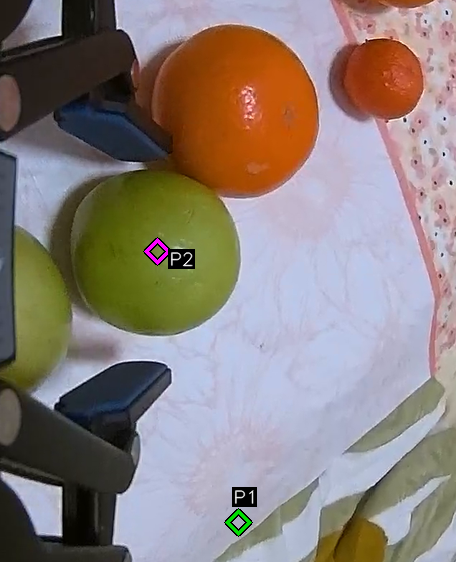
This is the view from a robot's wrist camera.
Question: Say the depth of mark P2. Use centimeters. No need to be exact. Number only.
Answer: 14

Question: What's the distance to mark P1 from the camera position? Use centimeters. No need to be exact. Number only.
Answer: 25

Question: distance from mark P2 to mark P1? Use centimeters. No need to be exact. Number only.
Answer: 17

